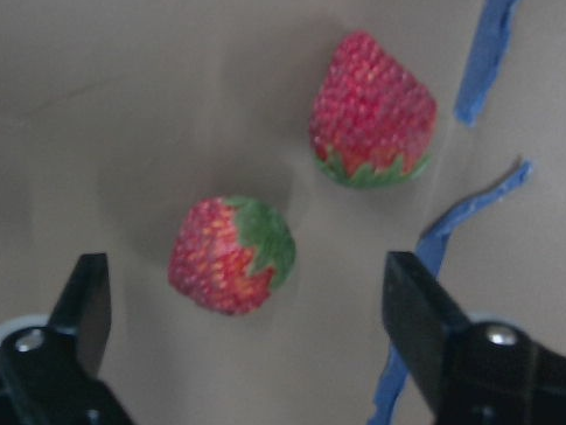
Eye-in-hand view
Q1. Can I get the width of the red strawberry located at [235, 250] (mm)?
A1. 30 millimeters

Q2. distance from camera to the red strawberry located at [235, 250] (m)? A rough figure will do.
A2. 0.14 meters

